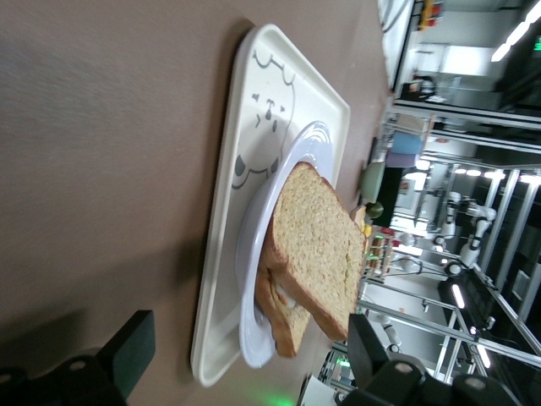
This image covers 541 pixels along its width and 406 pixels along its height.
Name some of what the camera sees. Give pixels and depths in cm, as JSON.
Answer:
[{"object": "plate", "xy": [312, 140], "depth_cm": 29.1}, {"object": "tray", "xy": [254, 77], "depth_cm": 22.8}]

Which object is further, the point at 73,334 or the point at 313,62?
the point at 313,62

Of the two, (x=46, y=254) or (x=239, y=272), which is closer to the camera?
(x=46, y=254)

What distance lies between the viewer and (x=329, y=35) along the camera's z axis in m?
0.37

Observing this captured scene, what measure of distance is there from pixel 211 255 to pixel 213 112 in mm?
93

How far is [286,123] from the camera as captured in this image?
12.08 inches

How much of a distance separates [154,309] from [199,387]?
0.13m

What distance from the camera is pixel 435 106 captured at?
51.70 inches

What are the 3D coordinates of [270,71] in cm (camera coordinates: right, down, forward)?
(-0.2, -10.3, 24.8)

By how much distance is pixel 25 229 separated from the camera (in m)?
0.11

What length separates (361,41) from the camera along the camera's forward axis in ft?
1.81

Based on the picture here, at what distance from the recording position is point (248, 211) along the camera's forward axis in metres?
0.27

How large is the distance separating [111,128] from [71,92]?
0.84 inches

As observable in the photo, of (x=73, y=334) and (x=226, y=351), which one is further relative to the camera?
(x=226, y=351)

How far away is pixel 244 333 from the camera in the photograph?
0.738 ft

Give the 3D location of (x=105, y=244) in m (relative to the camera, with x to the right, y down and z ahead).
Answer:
(-0.074, 0.017, 0.144)

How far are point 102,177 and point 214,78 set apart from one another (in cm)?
9.1

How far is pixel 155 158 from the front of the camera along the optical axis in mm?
161
